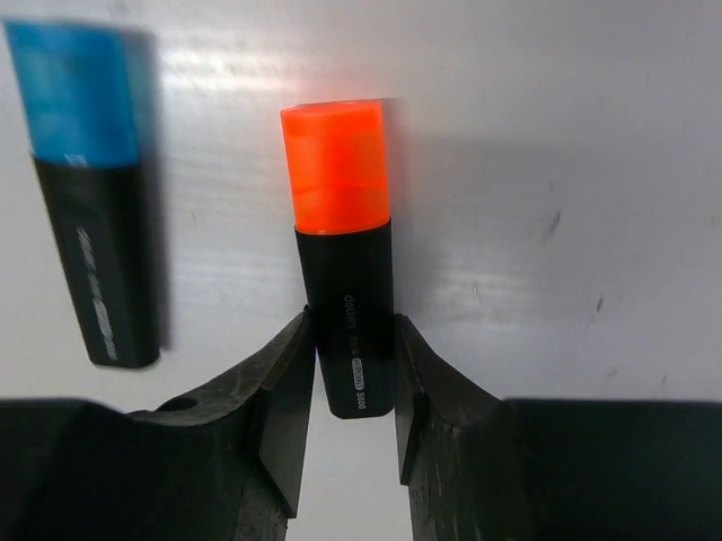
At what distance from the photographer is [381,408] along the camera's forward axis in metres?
0.156

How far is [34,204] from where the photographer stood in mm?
136

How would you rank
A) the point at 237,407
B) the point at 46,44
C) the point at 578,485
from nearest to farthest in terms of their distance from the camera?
the point at 578,485 → the point at 237,407 → the point at 46,44

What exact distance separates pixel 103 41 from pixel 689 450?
13.3 cm

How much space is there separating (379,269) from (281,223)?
0.112 ft

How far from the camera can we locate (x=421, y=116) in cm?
12.2

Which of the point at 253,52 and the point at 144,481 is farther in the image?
the point at 253,52

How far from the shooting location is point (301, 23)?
0.370ft

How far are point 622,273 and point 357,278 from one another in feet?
0.285

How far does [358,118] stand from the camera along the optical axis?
110 mm

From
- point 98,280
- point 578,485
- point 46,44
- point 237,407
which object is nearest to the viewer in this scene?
point 578,485

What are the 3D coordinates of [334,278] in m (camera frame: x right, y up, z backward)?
(-0.011, -0.003, -0.128)

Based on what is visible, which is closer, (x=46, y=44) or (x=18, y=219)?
(x=46, y=44)

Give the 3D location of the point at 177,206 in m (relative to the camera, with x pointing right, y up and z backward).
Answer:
(-0.059, 0.019, -0.135)

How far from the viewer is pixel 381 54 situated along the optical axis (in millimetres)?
116

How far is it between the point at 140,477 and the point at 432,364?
6.8 cm

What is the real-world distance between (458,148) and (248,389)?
0.086m

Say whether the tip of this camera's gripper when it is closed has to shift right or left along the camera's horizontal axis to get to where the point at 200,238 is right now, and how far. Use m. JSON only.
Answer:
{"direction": "left", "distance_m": 0.048}

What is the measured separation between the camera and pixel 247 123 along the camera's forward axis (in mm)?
124

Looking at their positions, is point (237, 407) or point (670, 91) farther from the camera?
point (670, 91)

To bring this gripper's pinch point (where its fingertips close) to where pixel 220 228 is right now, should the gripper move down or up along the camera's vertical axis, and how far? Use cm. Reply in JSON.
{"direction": "up", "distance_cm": 3.1}

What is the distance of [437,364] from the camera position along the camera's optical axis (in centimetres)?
9.9

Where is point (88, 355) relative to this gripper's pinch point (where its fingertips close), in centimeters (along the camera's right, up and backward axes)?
(-9.1, -1.1, -0.1)

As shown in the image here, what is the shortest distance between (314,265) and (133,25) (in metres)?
0.078

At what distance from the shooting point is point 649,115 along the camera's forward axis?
0.397 ft

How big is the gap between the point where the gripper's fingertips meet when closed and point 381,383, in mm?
23

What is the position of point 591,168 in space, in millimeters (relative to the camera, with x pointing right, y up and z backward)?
(64, 29, -128)
